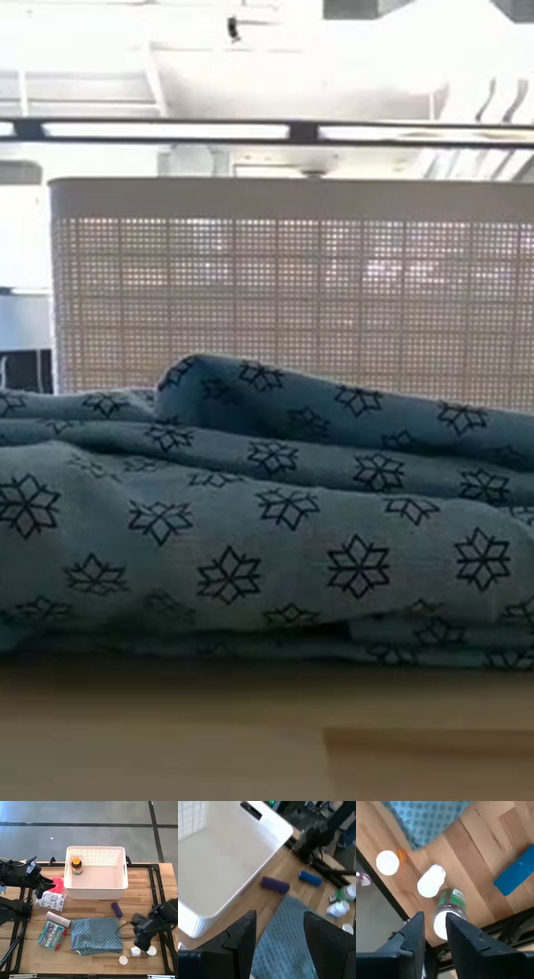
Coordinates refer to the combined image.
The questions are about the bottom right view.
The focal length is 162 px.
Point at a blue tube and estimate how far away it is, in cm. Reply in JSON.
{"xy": [522, 867], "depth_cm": 29.7}
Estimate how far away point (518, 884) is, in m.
0.310
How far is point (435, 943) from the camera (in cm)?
43.4
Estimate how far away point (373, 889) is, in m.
1.375
